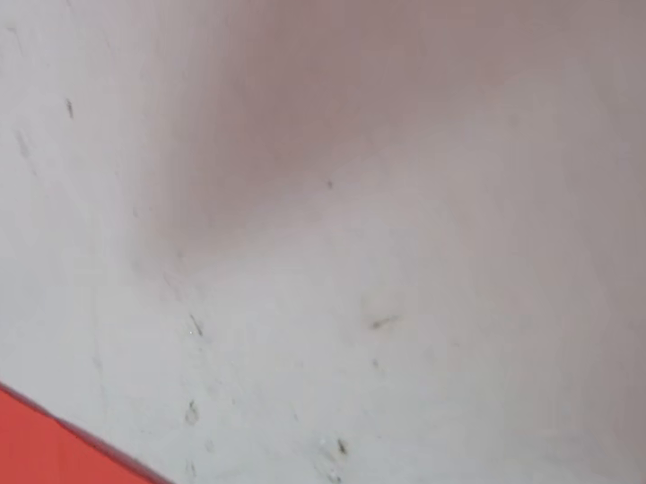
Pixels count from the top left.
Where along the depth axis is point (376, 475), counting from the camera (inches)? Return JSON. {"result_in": 4.5}
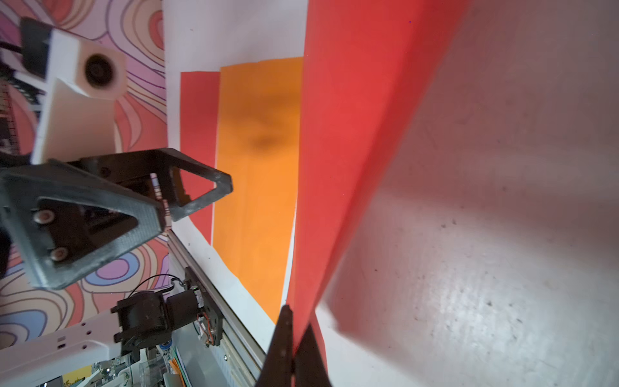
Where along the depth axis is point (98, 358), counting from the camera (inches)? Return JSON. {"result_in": 13.3}
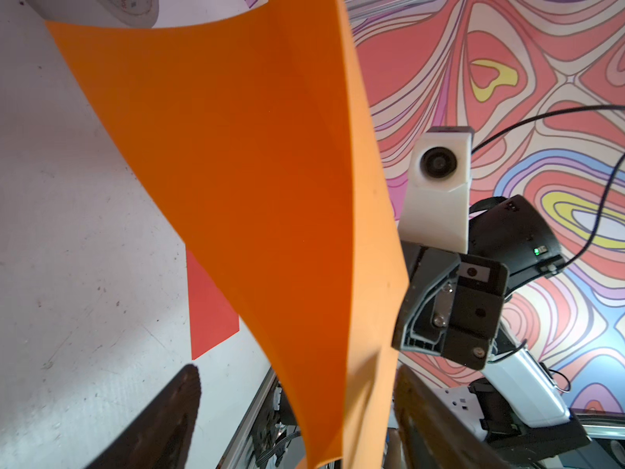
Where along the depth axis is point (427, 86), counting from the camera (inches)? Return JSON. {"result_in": 26.4}
